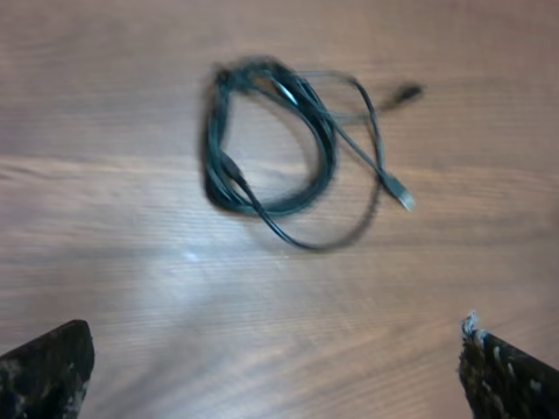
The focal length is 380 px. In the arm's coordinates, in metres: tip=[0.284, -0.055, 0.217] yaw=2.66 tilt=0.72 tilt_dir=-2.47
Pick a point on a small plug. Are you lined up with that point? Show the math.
Small plug: pixel (398, 191)
Where the gripper would land if lowered vertically: (184, 301)
Offset right in the picture ≈ 0.206 m
Offset up in the picture ≈ 0.109 m
Picture right, in the arm's axes = (cos(yaw), sin(yaw)) = (cos(2.66), sin(2.66)) = (-0.886, 0.463)
Picture up, in the arm's axes = (-sin(yaw), cos(yaw)) = (-0.463, -0.886)
Move = offset right * picture right + offset up * picture up = 0.206 * (-0.886, 0.463) + 0.109 * (-0.463, -0.886) = (-0.233, -0.001) m
Target = tip + move = (0.284, -0.055) + (-0.233, -0.001) = (0.051, -0.056) m
Length of the move = sqrt((-0.233)^2 + (-0.001)^2) = 0.233 m
Lined up (within 0.02 m)? 0.233 >= 0.02, so no
